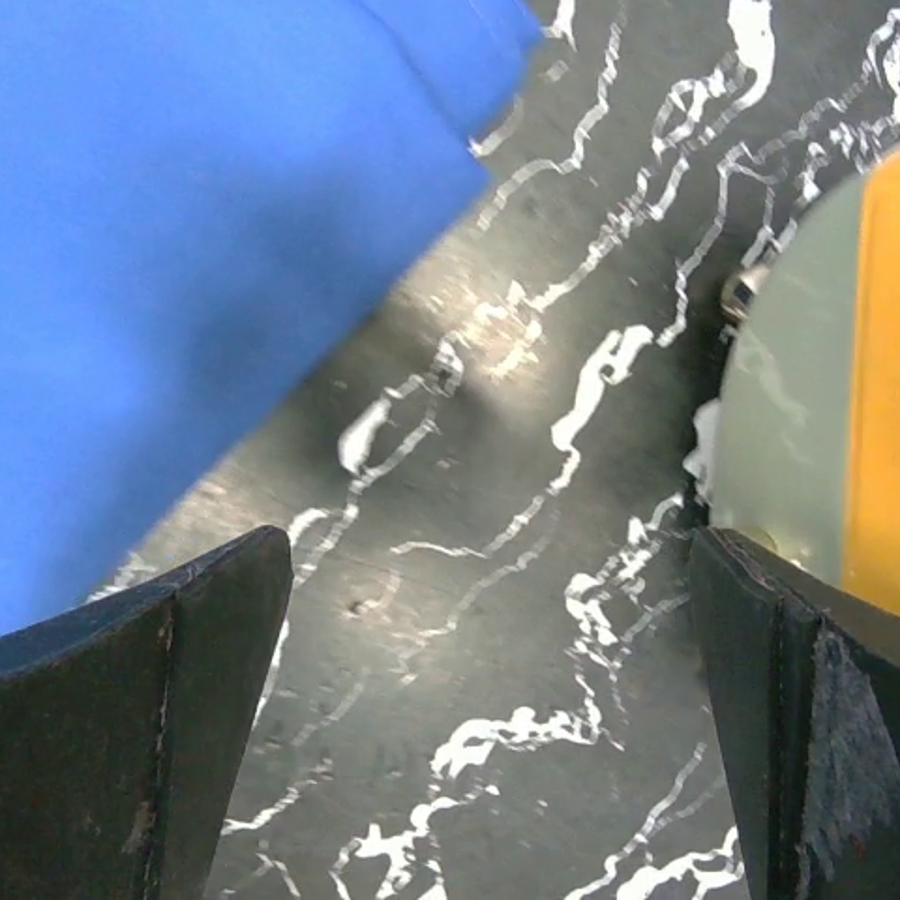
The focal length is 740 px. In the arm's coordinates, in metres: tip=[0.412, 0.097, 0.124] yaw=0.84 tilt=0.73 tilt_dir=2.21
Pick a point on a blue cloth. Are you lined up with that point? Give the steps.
Blue cloth: at (182, 188)
Going straight down, the gripper lands at: (438, 454)
Gap right in the image ≈ -0.074 m
Gap up in the image ≈ 0.081 m
Image right, in the arm's axes = (cos(yaw), sin(yaw)) = (cos(0.84), sin(0.84)) = (0.667, 0.745)
Image up, in the arm's axes = (-sin(yaw), cos(yaw)) = (-0.745, 0.667)
Move = gap right × image right + gap up × image up = -0.074 × (0.667, 0.745) + 0.081 × (-0.745, 0.667) = (-0.110, -0.001) m
New position = tip + move = (0.412, 0.097) + (-0.110, -0.001) = (0.302, 0.096) m
Distance to move = √((-0.110)² + (-0.001)²) = 0.110 m
Lined up (within 0.02 m)? 0.110 ≥ 0.02, so no
